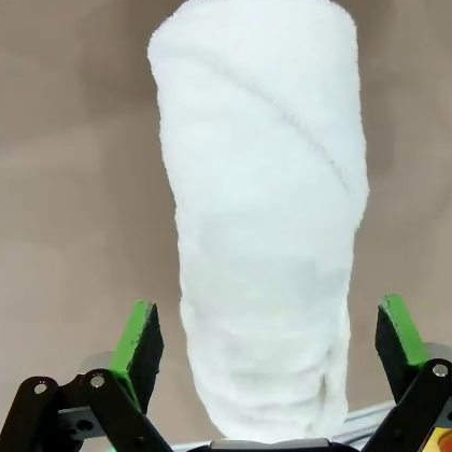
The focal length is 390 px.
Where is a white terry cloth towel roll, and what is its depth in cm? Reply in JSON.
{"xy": [263, 216], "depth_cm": 13.3}
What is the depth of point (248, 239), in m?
0.137
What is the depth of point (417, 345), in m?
0.106
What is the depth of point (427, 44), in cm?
19.5
